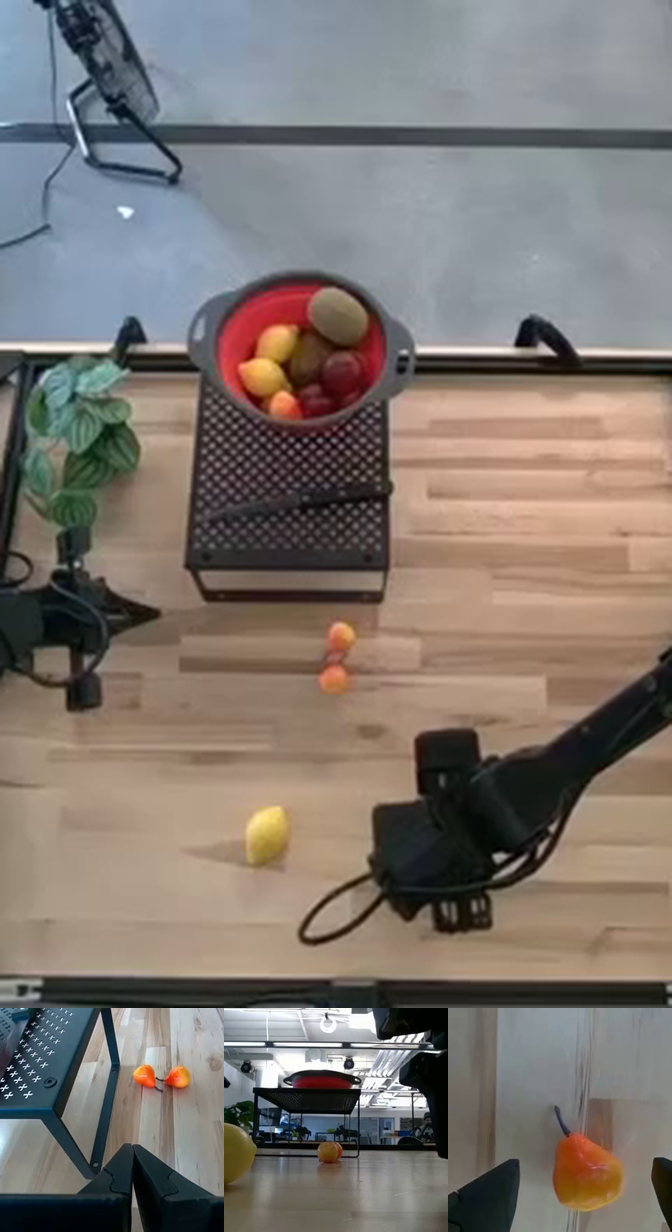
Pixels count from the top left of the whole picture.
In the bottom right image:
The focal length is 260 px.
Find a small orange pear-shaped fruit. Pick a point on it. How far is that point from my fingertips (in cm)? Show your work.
Where the fingertips would meet: pixel (591, 1167), depth ≈ 10.9 cm
Small orange pear-shaped fruit: pixel (584, 1173), depth ≈ 10.4 cm
Ahead = object depth - fingertip depth = 10.4 - 10.9 = -0.5 cm
Right of the fingertips ≈ -0.3 cm
Down from the fingertips ≈ 0.2 cm
Distance = √(ahead² + right² + down²) = √((-0.5)² + (-0.3)² + 0.2²) = 0.6 cm
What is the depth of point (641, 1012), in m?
0.12
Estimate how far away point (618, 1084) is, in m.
0.12
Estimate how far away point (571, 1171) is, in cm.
10.5
